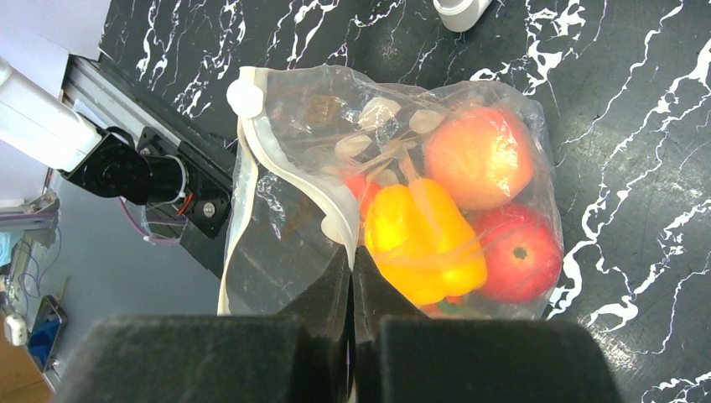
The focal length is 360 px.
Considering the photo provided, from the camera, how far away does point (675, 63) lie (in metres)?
0.265

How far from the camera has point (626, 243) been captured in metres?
0.283

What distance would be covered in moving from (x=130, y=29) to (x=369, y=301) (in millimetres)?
637

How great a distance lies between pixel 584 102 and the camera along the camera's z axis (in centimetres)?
29.1

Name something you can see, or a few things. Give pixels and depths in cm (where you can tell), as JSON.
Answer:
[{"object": "zip-top bag", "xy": [281, 235]}, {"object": "table", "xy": [637, 126], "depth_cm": 27.7}]

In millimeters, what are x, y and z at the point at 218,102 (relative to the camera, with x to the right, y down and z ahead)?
(-178, -132, 468)

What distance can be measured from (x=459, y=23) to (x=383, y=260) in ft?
0.726

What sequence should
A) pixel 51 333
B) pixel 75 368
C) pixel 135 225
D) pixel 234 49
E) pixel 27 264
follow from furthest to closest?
pixel 27 264 > pixel 51 333 > pixel 135 225 > pixel 234 49 > pixel 75 368

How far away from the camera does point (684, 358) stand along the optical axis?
27.0cm

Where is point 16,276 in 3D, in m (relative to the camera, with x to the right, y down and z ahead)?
(-0.701, 0.147, 0.742)

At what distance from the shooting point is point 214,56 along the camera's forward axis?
468mm

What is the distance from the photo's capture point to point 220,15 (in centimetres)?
46.0

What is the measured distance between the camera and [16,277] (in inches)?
29.20

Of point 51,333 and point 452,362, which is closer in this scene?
point 452,362

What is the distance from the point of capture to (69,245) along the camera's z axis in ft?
2.125

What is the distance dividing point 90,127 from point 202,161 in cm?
14.1

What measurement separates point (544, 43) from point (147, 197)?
1.467 ft
